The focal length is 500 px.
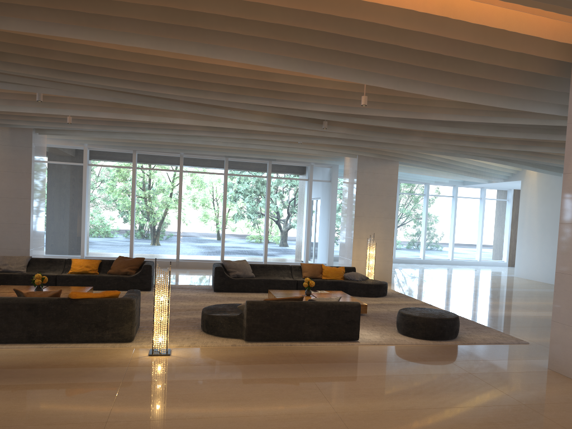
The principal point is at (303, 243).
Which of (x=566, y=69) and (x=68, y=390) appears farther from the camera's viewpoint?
(x=566, y=69)

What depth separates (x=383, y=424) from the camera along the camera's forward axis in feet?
14.4

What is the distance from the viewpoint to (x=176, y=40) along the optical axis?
538 cm

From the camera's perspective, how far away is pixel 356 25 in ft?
17.5

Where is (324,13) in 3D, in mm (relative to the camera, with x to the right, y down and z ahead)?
(211, -2305, 4964)

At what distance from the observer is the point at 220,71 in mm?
7056

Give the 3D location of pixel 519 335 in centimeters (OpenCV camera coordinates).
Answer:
(360, 154, 827)

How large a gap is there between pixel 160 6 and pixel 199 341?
4.13 metres

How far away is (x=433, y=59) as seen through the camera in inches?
237

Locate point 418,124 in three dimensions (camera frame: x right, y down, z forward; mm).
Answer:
(2132, -2183, 9145)

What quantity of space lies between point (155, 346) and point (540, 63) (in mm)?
6022

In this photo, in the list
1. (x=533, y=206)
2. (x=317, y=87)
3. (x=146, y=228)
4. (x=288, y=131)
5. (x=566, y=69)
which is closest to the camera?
(x=566, y=69)

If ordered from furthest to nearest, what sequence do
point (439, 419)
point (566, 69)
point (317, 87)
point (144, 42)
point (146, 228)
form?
point (146, 228) > point (317, 87) > point (566, 69) > point (144, 42) > point (439, 419)

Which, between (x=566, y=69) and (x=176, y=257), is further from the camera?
(x=176, y=257)

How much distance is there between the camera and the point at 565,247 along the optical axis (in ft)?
20.3

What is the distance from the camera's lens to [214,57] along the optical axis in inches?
217

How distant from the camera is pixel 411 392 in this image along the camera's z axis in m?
5.21

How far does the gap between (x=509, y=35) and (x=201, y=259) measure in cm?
1189

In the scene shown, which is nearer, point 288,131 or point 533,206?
point 288,131

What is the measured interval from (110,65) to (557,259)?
6419mm

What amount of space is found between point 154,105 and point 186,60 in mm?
1735

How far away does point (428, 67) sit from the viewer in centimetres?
600

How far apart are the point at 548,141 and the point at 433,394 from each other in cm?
768
